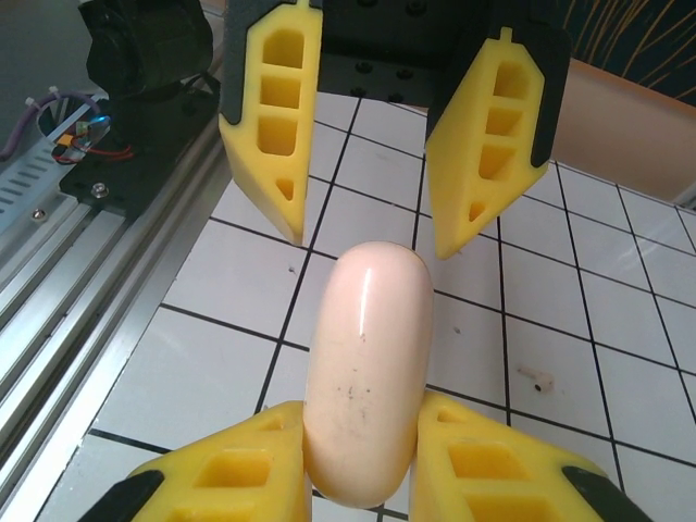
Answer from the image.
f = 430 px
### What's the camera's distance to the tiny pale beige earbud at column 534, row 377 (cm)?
Estimated at 38.8 centimeters.

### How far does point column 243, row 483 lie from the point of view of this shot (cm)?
I'd estimate 7.2 centimeters.

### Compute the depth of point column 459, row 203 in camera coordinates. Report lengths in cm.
Approximately 12.5 centimeters.

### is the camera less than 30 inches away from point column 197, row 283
Yes.

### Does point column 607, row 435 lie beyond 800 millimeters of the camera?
No.

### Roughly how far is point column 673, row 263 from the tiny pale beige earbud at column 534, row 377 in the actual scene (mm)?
It comes to 322 millimeters.

